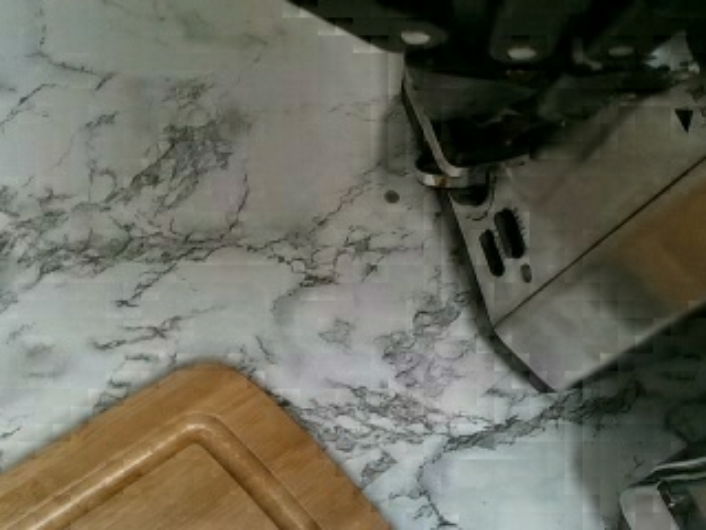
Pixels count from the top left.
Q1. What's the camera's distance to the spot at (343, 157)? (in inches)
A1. 11.3 inches or so.

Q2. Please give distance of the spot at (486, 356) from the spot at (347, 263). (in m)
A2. 0.065 meters or so.

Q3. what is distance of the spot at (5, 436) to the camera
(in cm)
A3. About 22.7 centimeters.

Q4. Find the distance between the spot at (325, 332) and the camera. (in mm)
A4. Roughly 257 millimeters from the viewpoint.

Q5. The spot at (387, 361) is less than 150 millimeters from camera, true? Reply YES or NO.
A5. NO

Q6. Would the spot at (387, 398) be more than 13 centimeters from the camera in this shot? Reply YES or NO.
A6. YES

